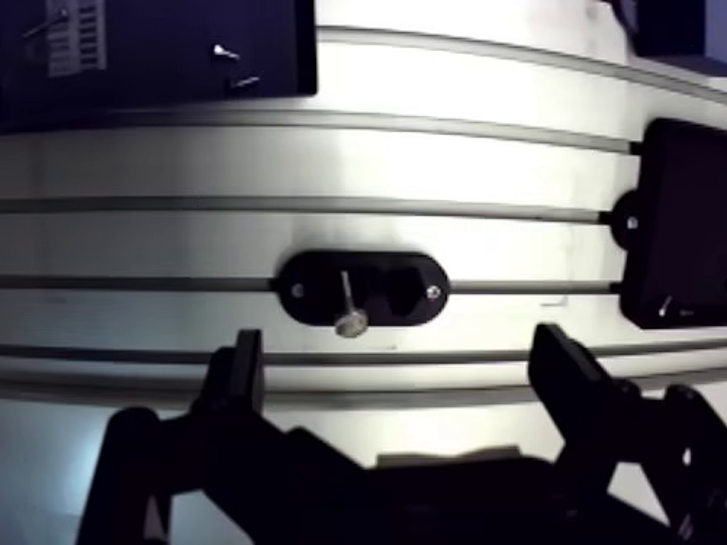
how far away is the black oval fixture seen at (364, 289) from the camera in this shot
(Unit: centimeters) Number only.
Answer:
32.2
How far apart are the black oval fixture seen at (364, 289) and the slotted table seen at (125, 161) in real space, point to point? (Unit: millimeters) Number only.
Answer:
158
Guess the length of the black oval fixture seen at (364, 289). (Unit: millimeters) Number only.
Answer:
106
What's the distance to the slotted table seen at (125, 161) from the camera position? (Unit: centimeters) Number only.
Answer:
30.8
